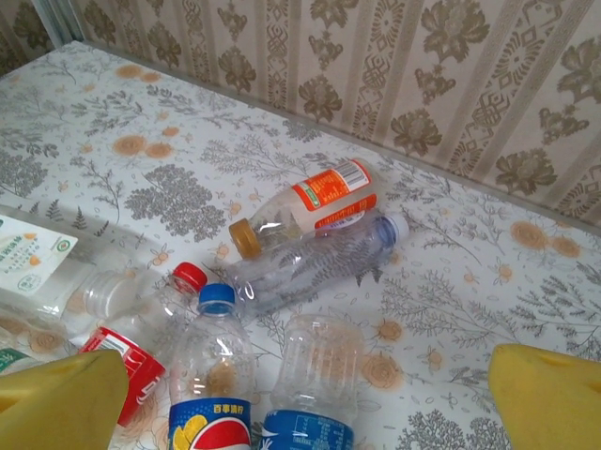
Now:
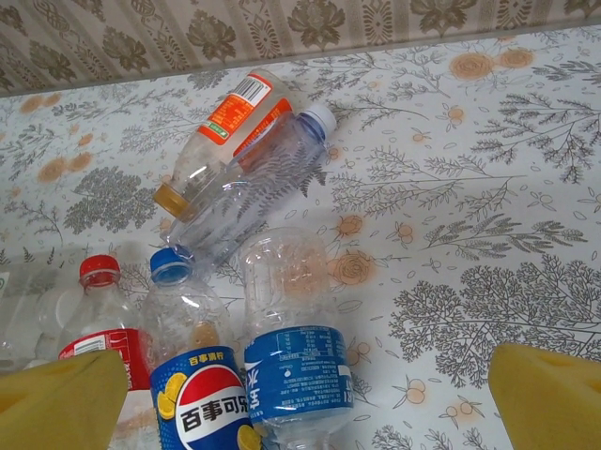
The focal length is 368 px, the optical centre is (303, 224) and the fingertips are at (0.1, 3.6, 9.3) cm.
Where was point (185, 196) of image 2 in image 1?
[258, 240]
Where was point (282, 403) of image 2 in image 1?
out of view
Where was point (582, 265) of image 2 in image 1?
out of view
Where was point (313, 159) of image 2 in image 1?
[374, 254]
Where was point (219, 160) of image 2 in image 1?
[300, 223]
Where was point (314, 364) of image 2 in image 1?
out of view
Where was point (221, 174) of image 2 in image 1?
[296, 235]
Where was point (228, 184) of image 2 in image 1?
[298, 245]
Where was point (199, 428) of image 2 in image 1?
out of view
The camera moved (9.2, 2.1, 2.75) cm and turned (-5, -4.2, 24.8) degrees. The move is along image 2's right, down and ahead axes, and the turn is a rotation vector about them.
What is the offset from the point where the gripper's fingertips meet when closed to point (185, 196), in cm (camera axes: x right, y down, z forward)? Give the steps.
In image 1: (258, 240)
Lens distortion: small
With the camera's turn undone = (258, 240) rotated by (5, 4.2, -24.8) degrees = (288, 220)
Shift in x = 288 − 185 = 103 px
Pixels from centre = 288 − 303 = -15 px
Depth = (focal length × move right − pixels from centre × move ahead) ÷ shift = (368 × 9.2 − (-15) × 2.75) ÷ 103 = (3385.6 − (-41.25)) ÷ 103 = 3426.85 ÷ 103 = 33.3 cm
Right of the camera = (x − centre x) × depth ÷ focal length = (185 − 303) × 33.3 ÷ 368 = -10.7 cm
Down from the camera = (y − centre y) × depth ÷ focal length = (196 − 224) × 33.3 ÷ 368 = -2.5 cm
From the fingertips = (right, down, depth) − fingertips = (-10.7, -2.5, 33.3) − (0.1, 3.6, 9.3) = (-10.8, -6.1, 24.0) cm
Between the fingers? no
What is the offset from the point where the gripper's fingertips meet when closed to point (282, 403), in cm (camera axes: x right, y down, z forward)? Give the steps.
In image 1: out of view, so can't triangulate
Estimated depth ≈ 19.5 cm
Right of the camera = (x − centre x) × depth ÷ focal length = (282 − 303) × 19.5 ÷ 368 = -1.1 cm
Down from the camera = (y − centre y) × depth ÷ focal length = (403 − 224) × 19.5 ÷ 368 = 9.5 cm
From the fingertips = (right, down, depth) − fingertips = (-1.1, 9.5, 19.5) − (0.1, 3.6, 9.3) = (-1.2, 5.9, 10.2) cm
Between the fingers? no
